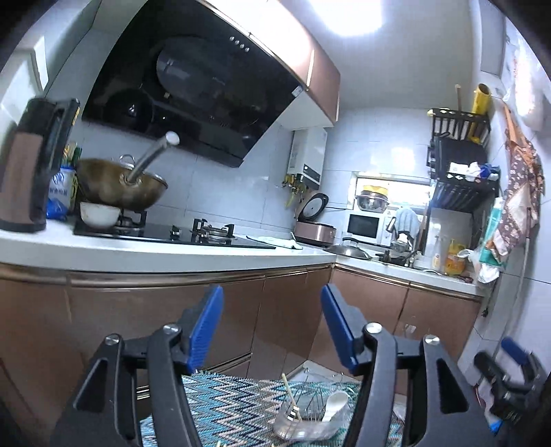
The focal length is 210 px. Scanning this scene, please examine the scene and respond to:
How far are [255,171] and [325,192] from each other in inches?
29.47

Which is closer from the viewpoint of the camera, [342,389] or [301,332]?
[342,389]

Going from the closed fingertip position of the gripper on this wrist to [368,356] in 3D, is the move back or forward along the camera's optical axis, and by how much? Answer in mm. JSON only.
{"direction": "back", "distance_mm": 62}

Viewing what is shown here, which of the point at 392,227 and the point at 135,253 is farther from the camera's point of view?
the point at 392,227

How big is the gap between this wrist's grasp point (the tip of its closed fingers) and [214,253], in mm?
407

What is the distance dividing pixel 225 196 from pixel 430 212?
1468 millimetres

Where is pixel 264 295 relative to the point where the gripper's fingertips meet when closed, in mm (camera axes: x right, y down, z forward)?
(-27, 183, 571)

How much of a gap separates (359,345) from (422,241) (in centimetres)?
161.5

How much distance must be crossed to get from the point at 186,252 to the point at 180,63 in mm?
657

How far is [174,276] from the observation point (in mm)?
425

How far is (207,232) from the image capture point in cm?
83.1

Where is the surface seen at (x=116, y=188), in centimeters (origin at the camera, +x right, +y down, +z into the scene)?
(-40.2, -11.2, 42.8)

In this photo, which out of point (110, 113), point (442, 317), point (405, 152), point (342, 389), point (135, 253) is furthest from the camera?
point (405, 152)

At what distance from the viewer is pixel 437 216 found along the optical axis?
123.6cm

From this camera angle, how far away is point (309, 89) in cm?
97.6

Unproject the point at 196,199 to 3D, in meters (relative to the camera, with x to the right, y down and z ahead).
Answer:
(-0.404, -0.169, 1.063)

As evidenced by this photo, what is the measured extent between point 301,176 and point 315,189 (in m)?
0.261

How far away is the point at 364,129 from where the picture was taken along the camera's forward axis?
1.649 metres

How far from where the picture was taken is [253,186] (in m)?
1.376

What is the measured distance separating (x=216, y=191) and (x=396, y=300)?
3.773 feet

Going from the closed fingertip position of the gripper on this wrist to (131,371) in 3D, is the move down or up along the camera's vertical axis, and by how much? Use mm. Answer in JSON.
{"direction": "down", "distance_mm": 25}

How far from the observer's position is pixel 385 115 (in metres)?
1.527

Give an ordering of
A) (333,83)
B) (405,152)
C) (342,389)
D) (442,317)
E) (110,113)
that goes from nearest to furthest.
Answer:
(342,389), (110,113), (442,317), (333,83), (405,152)

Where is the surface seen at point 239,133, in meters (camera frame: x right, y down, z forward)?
(-0.169, -0.500, 0.989)

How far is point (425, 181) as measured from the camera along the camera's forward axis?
133.8cm

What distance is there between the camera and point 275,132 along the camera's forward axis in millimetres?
1449

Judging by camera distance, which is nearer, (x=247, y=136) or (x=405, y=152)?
(x=247, y=136)
